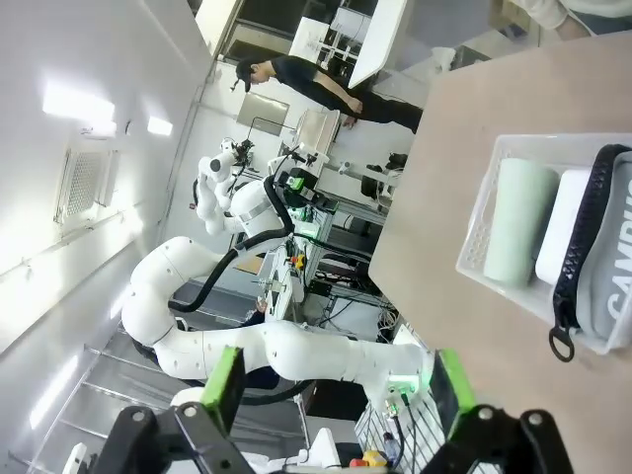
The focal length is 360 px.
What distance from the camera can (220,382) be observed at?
0.359 ft

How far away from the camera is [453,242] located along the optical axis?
581 mm

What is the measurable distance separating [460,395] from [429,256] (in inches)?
22.59

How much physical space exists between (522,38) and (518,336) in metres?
1.51

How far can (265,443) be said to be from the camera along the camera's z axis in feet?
7.71

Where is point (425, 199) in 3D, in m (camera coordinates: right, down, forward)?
(0.223, -0.094, 0.672)

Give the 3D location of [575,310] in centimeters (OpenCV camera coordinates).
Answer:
(18.5, 4.3, 20.2)

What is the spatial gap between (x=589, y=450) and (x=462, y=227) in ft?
1.31

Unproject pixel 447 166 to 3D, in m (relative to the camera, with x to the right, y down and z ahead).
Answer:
(0.246, -0.147, 0.602)

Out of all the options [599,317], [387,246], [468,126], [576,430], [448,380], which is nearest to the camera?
[448,380]

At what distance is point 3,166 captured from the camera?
146.0cm

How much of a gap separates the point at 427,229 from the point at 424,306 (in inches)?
5.77

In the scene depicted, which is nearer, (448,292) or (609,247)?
(609,247)

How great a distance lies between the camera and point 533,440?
7.5 cm

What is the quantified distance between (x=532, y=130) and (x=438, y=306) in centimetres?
34.0

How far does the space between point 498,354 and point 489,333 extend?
1.55 inches

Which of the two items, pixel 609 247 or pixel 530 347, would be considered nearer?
pixel 609 247

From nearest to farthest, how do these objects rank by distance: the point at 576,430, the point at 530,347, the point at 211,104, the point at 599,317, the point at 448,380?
the point at 448,380 < the point at 599,317 < the point at 576,430 < the point at 530,347 < the point at 211,104

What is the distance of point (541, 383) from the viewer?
32.0 cm

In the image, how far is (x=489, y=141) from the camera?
49.4cm

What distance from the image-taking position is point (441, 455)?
3.14 inches

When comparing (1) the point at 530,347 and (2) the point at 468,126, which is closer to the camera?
(1) the point at 530,347

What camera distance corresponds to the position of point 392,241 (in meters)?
0.79
